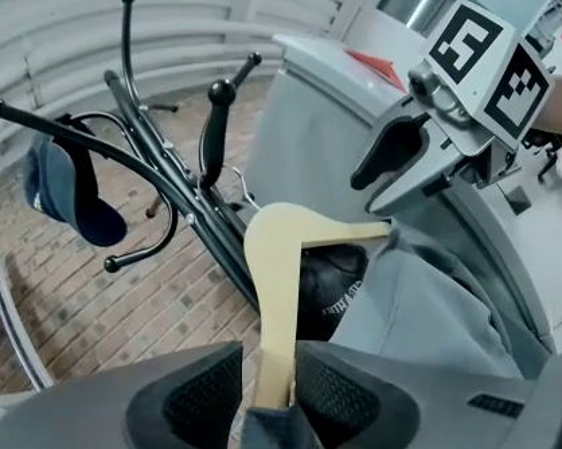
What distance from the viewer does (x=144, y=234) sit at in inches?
24.91

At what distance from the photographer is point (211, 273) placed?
2.156 feet

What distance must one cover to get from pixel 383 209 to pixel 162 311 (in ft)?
2.125

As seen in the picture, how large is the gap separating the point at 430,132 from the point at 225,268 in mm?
224

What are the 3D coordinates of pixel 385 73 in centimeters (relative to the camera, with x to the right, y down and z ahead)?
(24.7, -36.1, 40.1)

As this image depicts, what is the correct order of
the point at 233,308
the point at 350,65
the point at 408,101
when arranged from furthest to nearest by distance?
the point at 233,308 > the point at 350,65 > the point at 408,101

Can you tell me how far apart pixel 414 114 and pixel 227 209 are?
8.30 inches

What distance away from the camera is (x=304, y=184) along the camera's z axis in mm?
473

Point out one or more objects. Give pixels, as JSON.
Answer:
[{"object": "hanger", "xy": [274, 292]}]

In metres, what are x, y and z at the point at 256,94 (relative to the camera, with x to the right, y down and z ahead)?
(-0.183, -1.025, 1.464)

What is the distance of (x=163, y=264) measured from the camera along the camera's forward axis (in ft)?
1.998

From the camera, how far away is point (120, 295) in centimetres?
50.4

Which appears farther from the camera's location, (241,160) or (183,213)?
(241,160)

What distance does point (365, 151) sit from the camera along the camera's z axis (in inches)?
8.30

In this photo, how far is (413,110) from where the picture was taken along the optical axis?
161 mm

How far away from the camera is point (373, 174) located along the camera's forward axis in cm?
21.2

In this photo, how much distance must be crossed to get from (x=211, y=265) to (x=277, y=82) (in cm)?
57.6

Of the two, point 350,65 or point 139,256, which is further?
point 350,65
